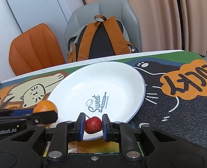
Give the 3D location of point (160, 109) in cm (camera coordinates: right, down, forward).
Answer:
(10.6, 4.7, 22.7)

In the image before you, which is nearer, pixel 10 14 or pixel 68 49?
pixel 68 49

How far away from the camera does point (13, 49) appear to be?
3.091ft

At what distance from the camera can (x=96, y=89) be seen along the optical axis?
310mm

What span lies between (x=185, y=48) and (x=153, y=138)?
1.676m

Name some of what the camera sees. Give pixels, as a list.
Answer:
- small red fruit [93, 124]

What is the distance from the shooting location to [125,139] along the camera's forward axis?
0.074 m

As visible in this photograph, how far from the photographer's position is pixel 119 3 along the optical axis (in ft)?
2.104

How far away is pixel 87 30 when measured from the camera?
0.696 metres

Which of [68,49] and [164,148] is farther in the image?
[68,49]

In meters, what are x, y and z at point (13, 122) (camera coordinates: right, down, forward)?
(-0.090, 0.039, 0.107)

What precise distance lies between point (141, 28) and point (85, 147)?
1411 millimetres

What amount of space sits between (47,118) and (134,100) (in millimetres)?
147

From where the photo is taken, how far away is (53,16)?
93.8cm

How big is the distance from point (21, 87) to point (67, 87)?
291mm

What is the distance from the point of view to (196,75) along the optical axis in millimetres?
254

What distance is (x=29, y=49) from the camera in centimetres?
99.9

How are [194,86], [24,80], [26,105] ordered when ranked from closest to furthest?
[194,86]
[26,105]
[24,80]
